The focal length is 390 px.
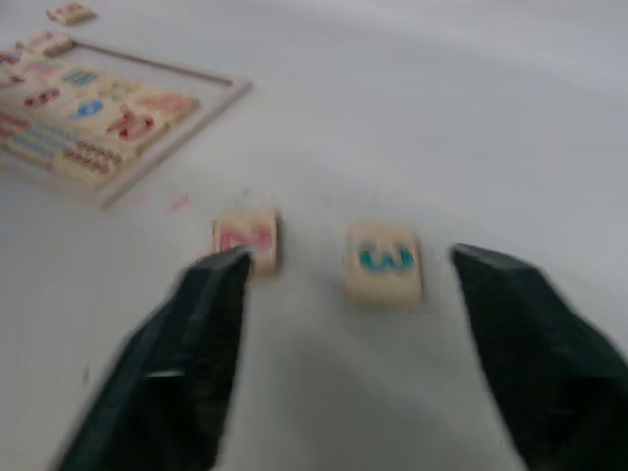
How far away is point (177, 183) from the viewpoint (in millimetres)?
189

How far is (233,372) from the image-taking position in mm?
82

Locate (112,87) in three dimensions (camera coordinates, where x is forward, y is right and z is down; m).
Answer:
(0.242, -0.128, -0.092)

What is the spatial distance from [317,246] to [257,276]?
28 millimetres

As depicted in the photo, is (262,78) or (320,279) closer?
(320,279)

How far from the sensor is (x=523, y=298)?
71 mm

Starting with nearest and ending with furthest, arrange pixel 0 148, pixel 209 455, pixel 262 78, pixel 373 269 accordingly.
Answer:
pixel 209 455, pixel 373 269, pixel 0 148, pixel 262 78

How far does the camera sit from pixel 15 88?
24.3 centimetres

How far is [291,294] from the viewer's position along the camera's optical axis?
0.143 meters

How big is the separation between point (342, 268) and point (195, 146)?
0.369 feet

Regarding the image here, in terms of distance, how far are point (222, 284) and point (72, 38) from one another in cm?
31.7

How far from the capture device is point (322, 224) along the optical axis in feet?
0.546

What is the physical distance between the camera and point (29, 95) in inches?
9.33

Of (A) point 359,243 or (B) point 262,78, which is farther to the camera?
(B) point 262,78

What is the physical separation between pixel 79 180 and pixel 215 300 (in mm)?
152

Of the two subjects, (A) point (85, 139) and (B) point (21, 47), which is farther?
(B) point (21, 47)

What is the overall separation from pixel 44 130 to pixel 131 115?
0.047 meters

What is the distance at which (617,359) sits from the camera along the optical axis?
61mm

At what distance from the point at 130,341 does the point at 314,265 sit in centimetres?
9.2

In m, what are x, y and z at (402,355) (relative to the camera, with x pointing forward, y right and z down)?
(0.126, 0.029, 0.041)

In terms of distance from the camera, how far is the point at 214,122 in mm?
222

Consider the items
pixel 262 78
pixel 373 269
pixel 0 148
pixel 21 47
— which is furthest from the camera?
pixel 21 47

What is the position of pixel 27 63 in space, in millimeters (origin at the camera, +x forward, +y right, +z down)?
(266, -201, -118)
